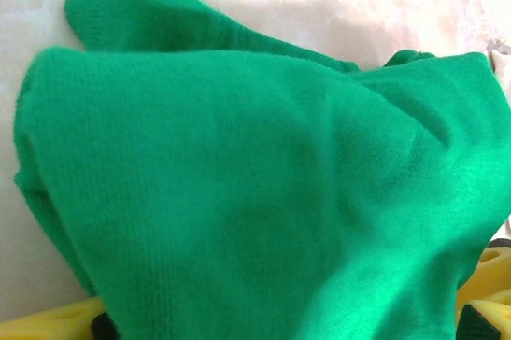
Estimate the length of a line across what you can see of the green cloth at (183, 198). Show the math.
Real span ≈ 14.1 cm
Opposite edges: (19, 158), (472, 269)
Apparent span = sqrt((472 - 19)^2 + (269 - 158)^2) = 466 px
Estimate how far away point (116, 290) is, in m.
0.07
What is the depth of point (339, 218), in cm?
9.6
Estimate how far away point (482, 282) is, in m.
0.17
